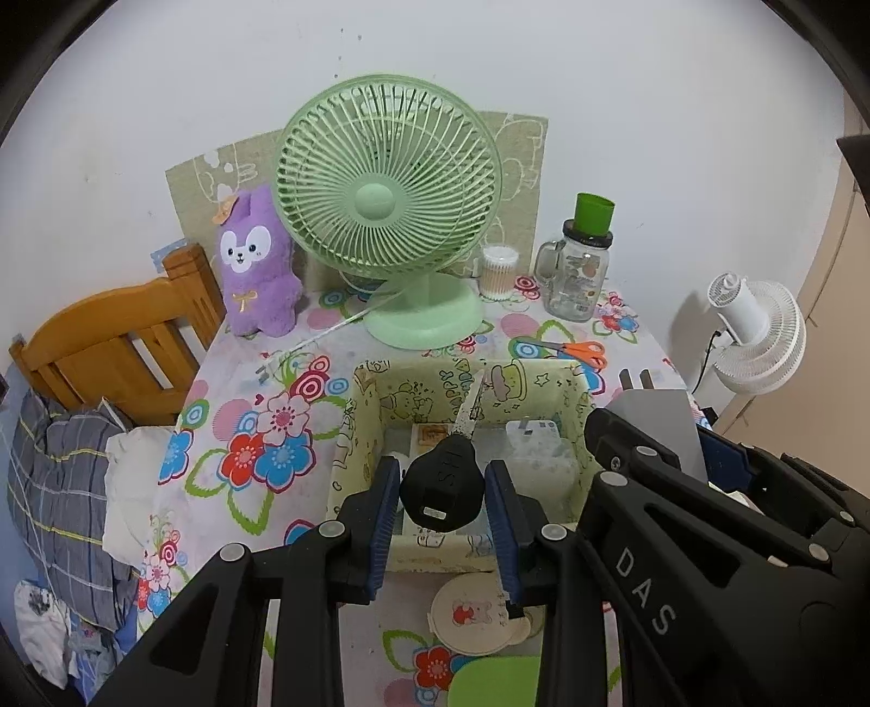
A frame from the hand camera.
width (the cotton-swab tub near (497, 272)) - 2.2 in
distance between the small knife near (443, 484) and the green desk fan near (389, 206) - 9.2 in
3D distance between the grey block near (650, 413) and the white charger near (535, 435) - 6.2 in
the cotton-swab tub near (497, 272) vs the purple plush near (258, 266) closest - the purple plush
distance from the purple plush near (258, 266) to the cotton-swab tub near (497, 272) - 13.6 in
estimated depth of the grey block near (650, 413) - 4.5 in
